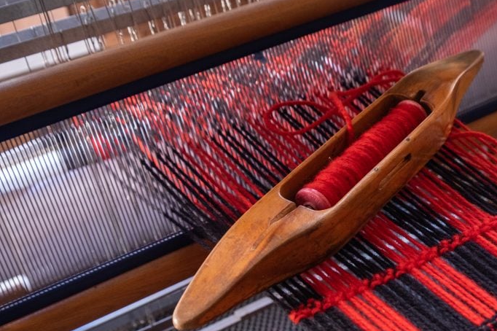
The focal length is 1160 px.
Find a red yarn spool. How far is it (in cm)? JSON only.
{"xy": [361, 157], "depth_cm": 81.4}
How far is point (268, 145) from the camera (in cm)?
88.6
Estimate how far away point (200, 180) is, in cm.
85.8
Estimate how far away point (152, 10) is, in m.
0.854
